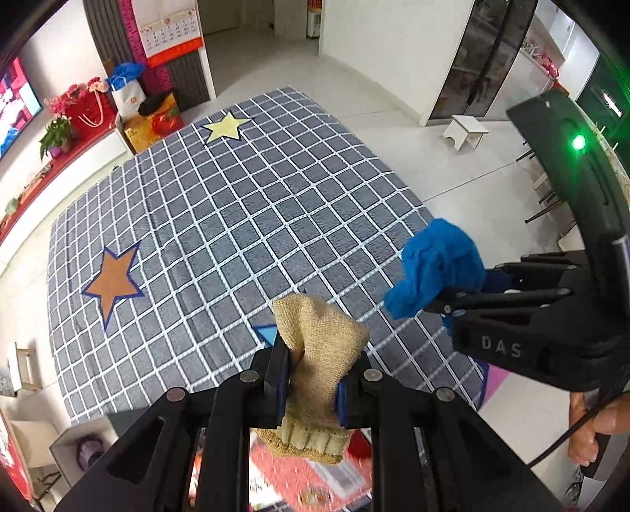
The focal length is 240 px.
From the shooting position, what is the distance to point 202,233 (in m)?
0.35

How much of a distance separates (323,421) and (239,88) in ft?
6.73

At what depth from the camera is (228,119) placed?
45.2 centimetres

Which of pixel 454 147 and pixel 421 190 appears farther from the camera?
pixel 454 147

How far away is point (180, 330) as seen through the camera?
293 millimetres

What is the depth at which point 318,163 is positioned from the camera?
1.318 ft

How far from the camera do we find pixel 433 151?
4.080ft

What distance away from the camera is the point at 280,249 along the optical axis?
0.34 meters

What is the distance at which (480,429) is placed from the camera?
0.05 metres

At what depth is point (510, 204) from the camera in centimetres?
115.1

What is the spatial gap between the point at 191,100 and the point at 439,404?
77.37 inches

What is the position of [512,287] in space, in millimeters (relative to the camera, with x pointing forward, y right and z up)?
(120, 137, -13)

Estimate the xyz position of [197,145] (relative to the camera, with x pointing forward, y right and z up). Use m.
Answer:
(0.423, -0.234, 0.260)

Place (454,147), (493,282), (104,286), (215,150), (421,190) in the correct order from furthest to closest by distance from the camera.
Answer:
1. (454,147)
2. (421,190)
3. (215,150)
4. (104,286)
5. (493,282)

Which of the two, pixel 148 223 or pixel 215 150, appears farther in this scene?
pixel 215 150

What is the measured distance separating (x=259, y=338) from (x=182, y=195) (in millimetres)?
284

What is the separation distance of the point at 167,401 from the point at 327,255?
11.68 inches

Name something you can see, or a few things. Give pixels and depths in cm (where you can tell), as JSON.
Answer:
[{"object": "yellow star", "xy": [225, 128], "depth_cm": 44.0}, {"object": "grey checked rug", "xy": [221, 221], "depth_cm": 35.5}, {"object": "red printed package", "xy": [299, 481]}, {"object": "orange star", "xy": [114, 282], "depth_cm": 30.9}, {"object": "small white stool", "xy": [465, 132], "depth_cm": 114.7}, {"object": "tan knitted cloth", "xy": [321, 347], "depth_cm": 8.9}]
